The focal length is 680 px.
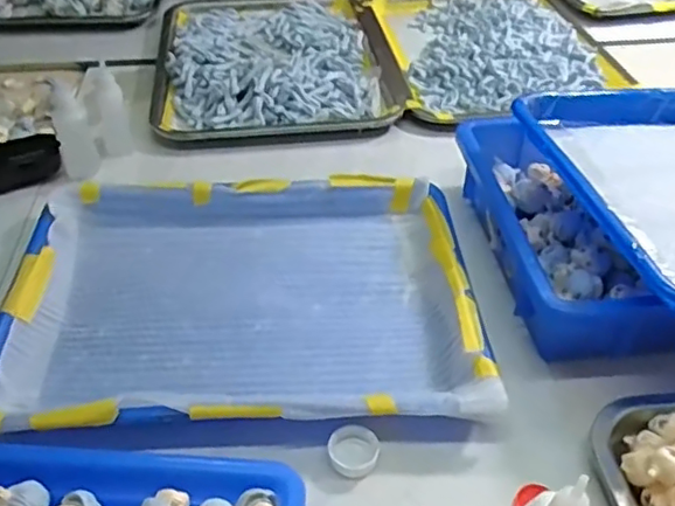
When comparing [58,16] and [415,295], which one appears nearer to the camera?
[415,295]

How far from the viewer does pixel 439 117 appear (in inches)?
27.95

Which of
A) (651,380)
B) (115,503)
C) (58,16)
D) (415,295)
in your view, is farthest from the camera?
(58,16)

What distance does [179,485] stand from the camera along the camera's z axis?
379mm

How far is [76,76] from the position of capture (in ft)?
2.698

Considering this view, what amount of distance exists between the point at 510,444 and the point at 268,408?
6.03 inches

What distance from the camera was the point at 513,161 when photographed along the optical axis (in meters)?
0.624

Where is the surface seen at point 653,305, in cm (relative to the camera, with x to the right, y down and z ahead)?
(19.6, 3.3, 42.4)

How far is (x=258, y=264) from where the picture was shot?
21.41 inches

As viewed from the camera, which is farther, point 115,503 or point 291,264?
point 291,264

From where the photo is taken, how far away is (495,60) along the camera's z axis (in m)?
0.768

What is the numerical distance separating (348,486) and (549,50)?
0.592 metres

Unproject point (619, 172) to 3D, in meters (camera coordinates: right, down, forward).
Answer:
(0.209, -0.059, 0.509)

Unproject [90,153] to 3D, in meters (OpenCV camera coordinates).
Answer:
(-0.239, -0.096, 0.654)

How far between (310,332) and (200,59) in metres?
0.428

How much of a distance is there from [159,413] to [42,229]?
0.737 feet

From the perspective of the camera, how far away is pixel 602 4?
0.923 m

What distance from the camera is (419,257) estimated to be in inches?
21.52

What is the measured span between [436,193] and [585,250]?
0.136m

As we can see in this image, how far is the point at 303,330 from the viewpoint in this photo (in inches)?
19.50

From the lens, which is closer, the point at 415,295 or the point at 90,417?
the point at 90,417

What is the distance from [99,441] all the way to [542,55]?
2.087 feet

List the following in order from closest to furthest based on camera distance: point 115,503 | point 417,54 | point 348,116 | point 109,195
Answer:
point 115,503 < point 109,195 < point 348,116 < point 417,54
